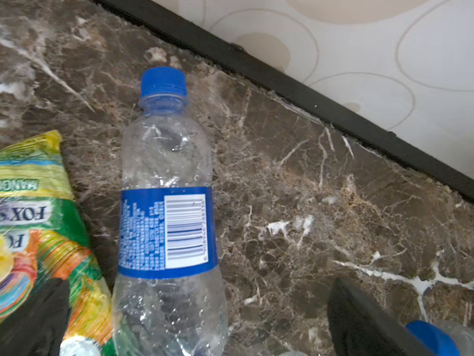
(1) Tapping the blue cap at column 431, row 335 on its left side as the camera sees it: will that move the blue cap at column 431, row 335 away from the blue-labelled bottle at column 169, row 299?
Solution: yes
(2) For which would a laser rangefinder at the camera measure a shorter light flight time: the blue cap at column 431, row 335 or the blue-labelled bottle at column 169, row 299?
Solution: the blue-labelled bottle
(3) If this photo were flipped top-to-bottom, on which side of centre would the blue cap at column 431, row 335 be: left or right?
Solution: right
